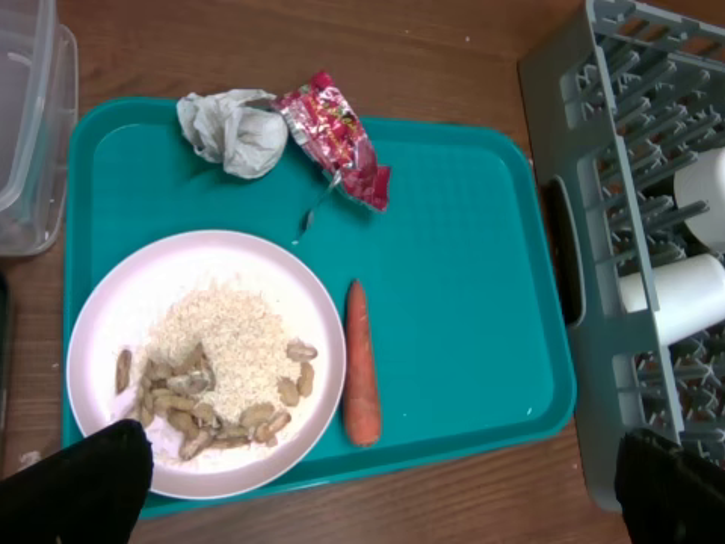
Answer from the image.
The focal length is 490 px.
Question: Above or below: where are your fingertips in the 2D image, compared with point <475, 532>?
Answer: Above.

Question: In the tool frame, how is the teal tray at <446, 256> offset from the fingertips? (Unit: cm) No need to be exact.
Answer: Right 6 centimeters, down 12 centimeters, forward 35 centimeters.

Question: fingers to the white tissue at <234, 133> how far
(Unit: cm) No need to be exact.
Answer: 32 centimeters.

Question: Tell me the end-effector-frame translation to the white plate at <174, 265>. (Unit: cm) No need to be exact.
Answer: Left 15 centimeters, down 8 centimeters, forward 25 centimeters.

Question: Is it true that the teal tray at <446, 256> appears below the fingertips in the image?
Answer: No.

